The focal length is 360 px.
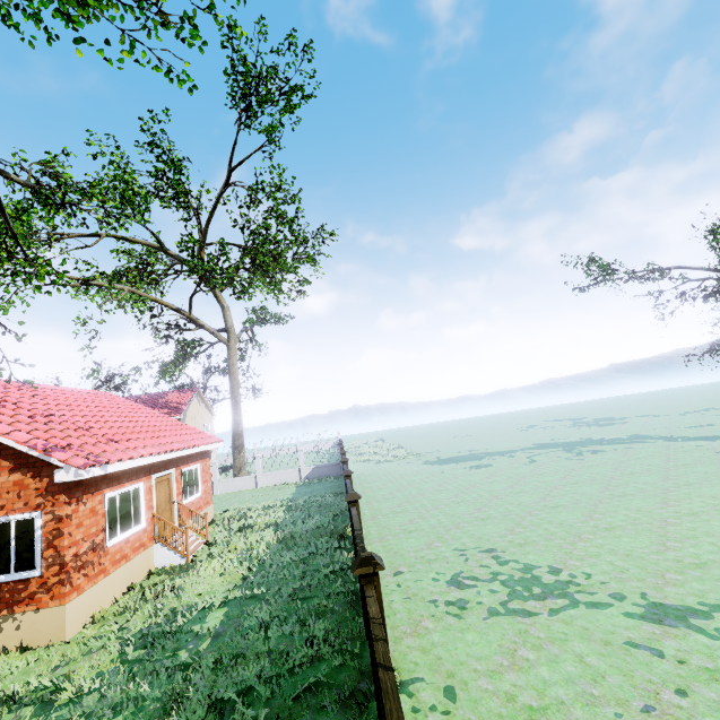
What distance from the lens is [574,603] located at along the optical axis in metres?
6.86

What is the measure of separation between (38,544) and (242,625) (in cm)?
512

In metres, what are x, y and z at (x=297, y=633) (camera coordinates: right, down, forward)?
(-1.21, 5.36, 7.06)

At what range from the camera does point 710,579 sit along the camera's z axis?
276 inches

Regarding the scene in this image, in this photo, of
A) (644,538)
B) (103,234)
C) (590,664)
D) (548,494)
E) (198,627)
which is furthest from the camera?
(103,234)

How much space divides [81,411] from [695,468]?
78.4 feet

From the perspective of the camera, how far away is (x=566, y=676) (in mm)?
5143

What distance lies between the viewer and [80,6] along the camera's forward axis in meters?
7.66

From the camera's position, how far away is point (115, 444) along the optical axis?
35.2 feet

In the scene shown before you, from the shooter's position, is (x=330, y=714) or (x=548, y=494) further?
(x=548, y=494)

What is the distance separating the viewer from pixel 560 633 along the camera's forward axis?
6.07 m

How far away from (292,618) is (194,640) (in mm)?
1975

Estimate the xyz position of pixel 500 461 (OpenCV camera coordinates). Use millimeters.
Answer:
(8826, 6435, 22759)

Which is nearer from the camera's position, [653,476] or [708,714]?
[708,714]

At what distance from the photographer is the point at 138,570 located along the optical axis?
1107 centimetres

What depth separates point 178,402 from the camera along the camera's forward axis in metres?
38.1

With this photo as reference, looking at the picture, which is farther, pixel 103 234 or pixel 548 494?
pixel 103 234

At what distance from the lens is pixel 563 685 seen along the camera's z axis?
4994 mm

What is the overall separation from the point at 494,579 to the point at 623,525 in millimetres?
4838

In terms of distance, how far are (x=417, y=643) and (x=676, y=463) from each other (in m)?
16.3

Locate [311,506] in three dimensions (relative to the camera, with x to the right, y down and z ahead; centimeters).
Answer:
(-231, 701, 1716)

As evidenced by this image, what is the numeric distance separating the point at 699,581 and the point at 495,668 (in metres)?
4.76

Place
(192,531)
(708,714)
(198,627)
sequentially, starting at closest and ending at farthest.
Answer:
(708,714) → (198,627) → (192,531)
